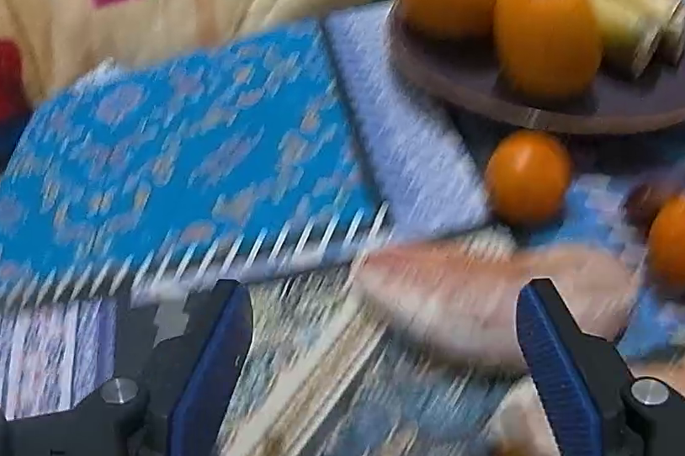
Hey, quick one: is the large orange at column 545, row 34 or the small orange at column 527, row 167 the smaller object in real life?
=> small orange
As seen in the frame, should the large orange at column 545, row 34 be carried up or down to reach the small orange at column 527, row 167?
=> down
